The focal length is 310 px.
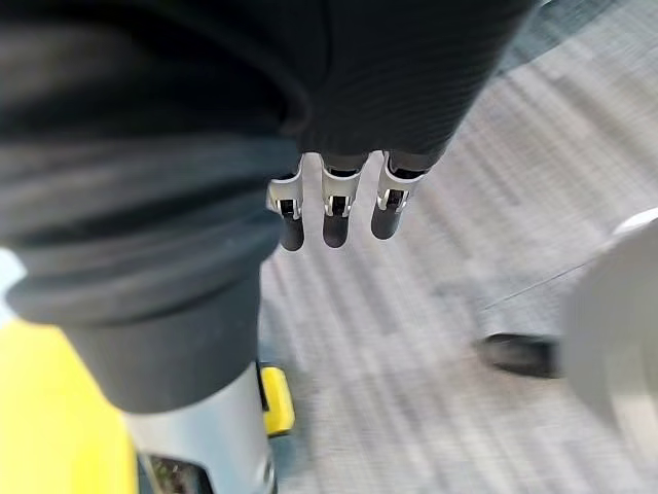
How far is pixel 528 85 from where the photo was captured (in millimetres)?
618

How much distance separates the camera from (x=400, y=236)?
2.110ft

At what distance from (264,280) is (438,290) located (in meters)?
0.40

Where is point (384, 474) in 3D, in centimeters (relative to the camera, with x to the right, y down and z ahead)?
(11.2, 37.6, 54.0)

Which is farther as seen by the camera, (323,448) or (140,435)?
(323,448)

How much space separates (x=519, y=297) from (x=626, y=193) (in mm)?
241

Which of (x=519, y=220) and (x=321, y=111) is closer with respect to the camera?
(x=321, y=111)

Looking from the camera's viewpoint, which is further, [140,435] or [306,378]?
[306,378]

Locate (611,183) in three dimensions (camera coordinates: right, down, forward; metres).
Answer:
(0.491, -0.127, 0.515)

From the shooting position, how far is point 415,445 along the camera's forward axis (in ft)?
1.75

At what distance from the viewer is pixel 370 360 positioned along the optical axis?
23.69 inches

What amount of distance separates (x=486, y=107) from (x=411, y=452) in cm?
68.1

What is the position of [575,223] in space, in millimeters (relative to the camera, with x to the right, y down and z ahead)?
(432, -60, 521)

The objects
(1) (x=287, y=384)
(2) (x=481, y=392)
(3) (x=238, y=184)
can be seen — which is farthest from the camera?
(1) (x=287, y=384)

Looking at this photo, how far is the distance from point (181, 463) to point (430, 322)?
568mm

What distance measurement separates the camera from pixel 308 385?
0.64m

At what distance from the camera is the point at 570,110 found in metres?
0.57

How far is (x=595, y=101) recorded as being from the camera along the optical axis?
559 mm

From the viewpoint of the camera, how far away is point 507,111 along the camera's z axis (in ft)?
2.04

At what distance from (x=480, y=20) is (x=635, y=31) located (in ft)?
2.82

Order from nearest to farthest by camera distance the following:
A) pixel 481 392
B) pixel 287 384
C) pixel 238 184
1. pixel 238 184
2. pixel 481 392
3. pixel 287 384

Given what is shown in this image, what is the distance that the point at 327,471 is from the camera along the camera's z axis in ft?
1.90

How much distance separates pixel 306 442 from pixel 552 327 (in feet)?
1.59
